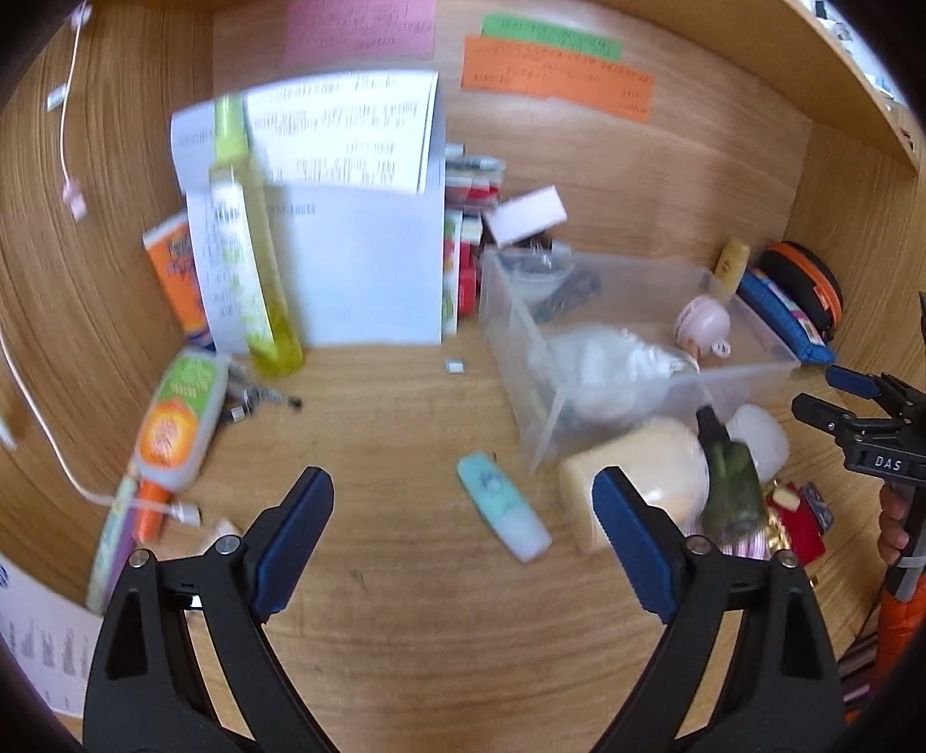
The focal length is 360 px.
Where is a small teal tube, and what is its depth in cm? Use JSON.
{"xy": [500, 513], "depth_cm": 18.2}
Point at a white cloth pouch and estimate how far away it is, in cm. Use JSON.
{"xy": [602, 365], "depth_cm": 22.1}
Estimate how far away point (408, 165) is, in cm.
16.5
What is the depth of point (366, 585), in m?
0.158
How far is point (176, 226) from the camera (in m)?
0.195
